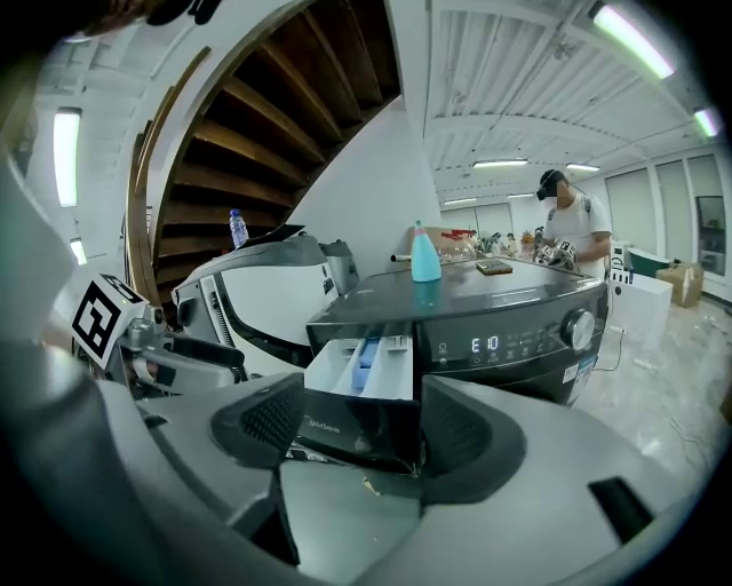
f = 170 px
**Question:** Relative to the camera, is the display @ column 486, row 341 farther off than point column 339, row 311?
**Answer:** No

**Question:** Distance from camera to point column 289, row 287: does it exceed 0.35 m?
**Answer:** Yes

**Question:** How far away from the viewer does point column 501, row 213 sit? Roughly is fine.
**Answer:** 5.09 m

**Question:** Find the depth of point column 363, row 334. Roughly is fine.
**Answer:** 0.28 m

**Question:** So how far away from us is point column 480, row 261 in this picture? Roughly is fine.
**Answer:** 0.56 m

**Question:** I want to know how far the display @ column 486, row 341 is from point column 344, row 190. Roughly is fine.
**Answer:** 1.77 m

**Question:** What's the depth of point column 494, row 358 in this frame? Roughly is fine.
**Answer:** 0.22 m

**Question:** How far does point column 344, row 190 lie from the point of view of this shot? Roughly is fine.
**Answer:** 1.58 m

